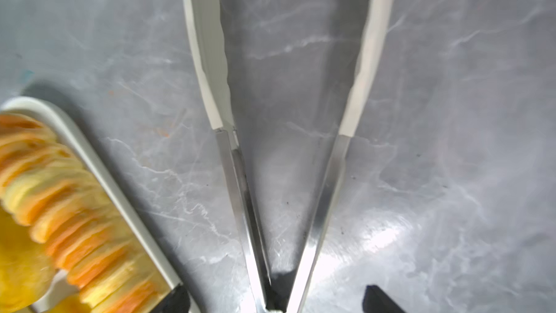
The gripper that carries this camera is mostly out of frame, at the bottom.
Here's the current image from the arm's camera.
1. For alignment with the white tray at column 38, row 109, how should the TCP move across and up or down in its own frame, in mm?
Left: 157 millimetres / up: 63 millimetres
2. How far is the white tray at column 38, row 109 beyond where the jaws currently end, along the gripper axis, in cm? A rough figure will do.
Around 8 centimetres
